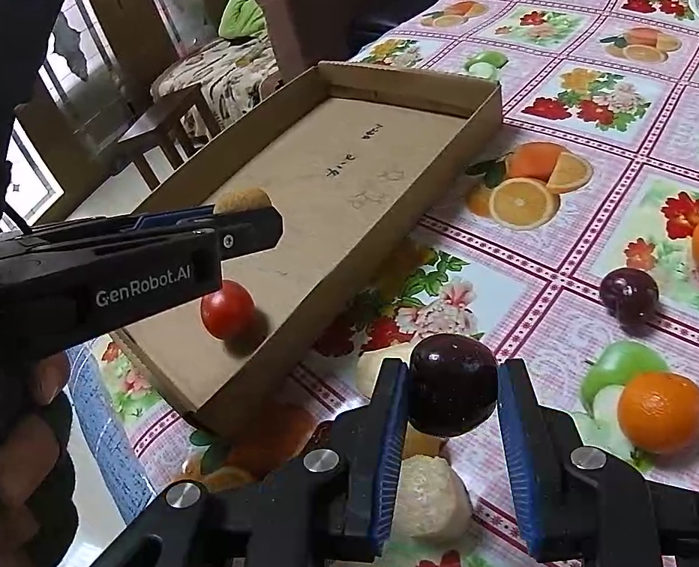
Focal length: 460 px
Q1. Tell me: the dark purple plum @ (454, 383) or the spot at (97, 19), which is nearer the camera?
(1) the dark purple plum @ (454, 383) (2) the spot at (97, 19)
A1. 1

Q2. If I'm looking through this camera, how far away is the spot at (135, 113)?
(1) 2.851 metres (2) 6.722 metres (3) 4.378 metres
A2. 1

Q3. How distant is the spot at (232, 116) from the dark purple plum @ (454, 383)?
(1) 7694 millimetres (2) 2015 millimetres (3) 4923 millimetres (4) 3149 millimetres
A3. 2

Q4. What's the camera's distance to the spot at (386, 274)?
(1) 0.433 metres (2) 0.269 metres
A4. 2

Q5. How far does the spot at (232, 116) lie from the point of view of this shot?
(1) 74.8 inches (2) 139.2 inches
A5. 1

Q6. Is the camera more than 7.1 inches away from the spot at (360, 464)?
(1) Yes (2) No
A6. 2

